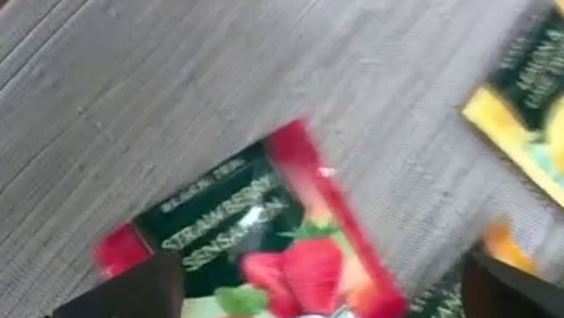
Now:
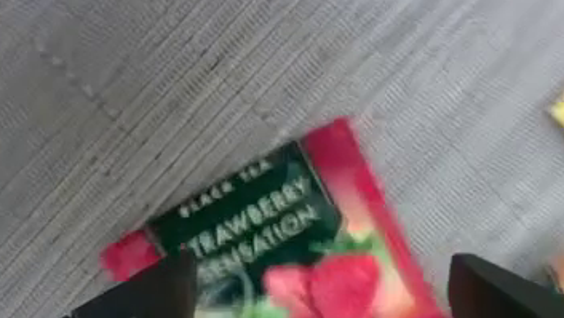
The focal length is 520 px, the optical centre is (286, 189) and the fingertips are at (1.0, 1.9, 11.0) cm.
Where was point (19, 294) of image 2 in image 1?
[14, 294]
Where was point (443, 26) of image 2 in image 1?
[370, 46]
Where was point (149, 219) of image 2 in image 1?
[135, 217]
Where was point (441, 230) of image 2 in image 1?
[389, 215]
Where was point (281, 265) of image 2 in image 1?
[256, 251]
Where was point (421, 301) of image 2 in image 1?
[379, 280]
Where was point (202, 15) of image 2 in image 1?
[175, 40]
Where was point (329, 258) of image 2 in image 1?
[297, 243]
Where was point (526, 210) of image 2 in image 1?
[454, 194]
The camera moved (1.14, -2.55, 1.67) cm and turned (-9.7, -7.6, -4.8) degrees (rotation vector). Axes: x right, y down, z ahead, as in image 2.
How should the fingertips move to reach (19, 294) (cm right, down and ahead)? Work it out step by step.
In image 1: (14, 294)
Lens distortion: small
Without the rotation = (14, 294) rotated by (9.7, 7.6, 4.8) degrees = (96, 183)
Shift in y = 183 - 294 = -111 px
Pixels from centre = 183 - 189 = -6 px
Depth = (focal length * move down - pixels from centre * move ahead) / shift = (520 * (-2.55) - (-6) * 1.67) / (-111) = (-1326 - (-10.02)) / (-111) = -1315.98 / (-111) = 11.9 cm
Right of the camera = (x - centre x) * depth / focal length = (19 - 286) * 11.9 / 520 = -6.1 cm
Down from the camera = (y - centre y) * depth / focal length = (294 - 189) * 11.9 / 520 = 2.4 cm
Offset = (right, down, depth) - fingertips = (-6.1, 2.4, 11.9) - (1.0, 1.9, 11.0) = (-7.1, 0.5, 0.9) cm
Would closing now pinch that exact spot? no
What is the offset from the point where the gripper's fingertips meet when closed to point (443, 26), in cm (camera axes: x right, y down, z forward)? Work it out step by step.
In image 1: (370, 46)
Lens distortion: small
Without the rotation = (370, 46) rotated by (9.7, 7.6, 4.8) degrees = (468, -50)
Shift in y = -50 - 26 = -76 px
Pixels from centre = -50 - 189 = -239 px
Depth = (focal length * move down - pixels from centre * move ahead) / shift = (520 * (-2.55) - (-239) * 1.67) / (-76) = (-1326 - (-399.13)) / (-76) = -926.87 / (-76) = 12.2 cm
Right of the camera = (x - centre x) * depth / focal length = (443 - 286) * 12.2 / 520 = 3.7 cm
Down from the camera = (y - centre y) * depth / focal length = (26 - 189) * 12.2 / 520 = -3.8 cm
Offset = (right, down, depth) - fingertips = (3.7, -3.8, 12.2) - (1.0, 1.9, 11.0) = (2.7, -5.7, 1.2) cm
Would closing now pinch that exact spot? no
